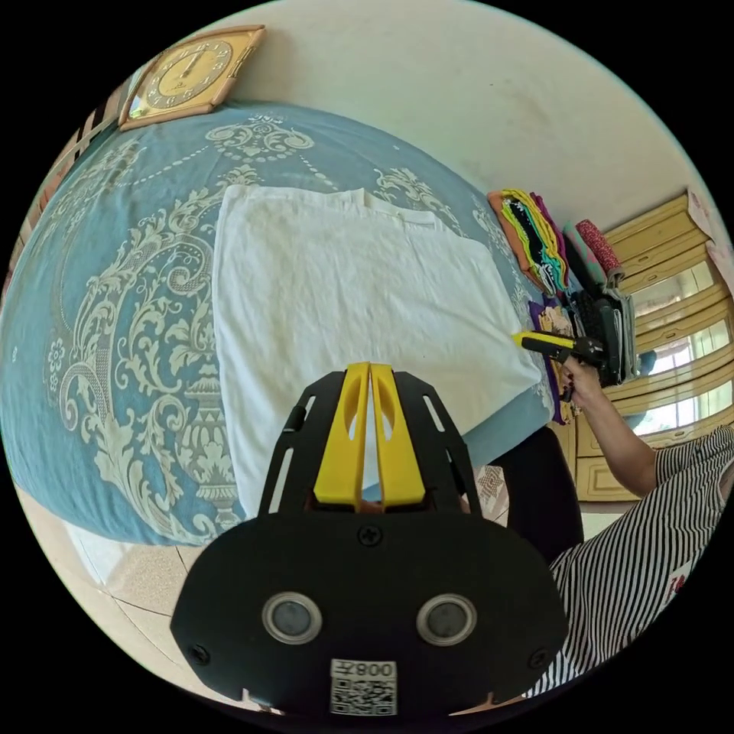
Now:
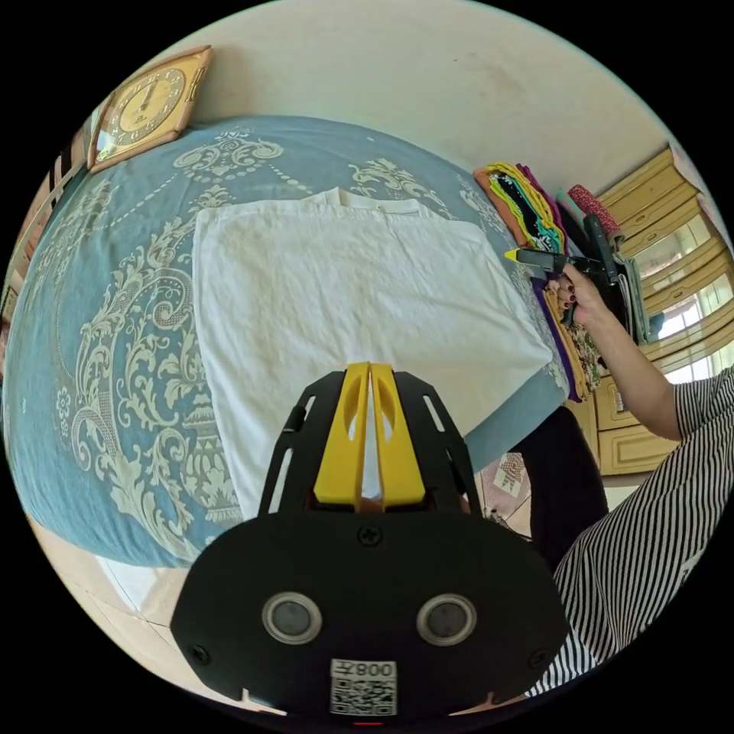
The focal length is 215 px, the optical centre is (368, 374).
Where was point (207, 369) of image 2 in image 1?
[218, 340]
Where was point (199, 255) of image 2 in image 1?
[223, 228]
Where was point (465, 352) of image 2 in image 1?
[463, 360]
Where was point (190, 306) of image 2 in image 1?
[208, 275]
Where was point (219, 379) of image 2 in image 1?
[230, 351]
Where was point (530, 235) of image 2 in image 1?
[533, 262]
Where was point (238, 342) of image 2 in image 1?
[254, 317]
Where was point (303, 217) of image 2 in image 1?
[328, 210]
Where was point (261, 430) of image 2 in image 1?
[268, 406]
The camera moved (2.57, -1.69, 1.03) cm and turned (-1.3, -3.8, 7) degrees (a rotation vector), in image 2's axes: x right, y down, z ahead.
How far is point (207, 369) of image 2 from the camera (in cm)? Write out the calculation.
Match in image 1: (218, 340)
Lens distortion: too large to triangulate
Depth ≈ 20.4 cm
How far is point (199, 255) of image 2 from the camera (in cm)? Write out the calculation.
Match in image 1: (223, 228)
Lens distortion: too large to triangulate
Depth ≈ 21.6 cm
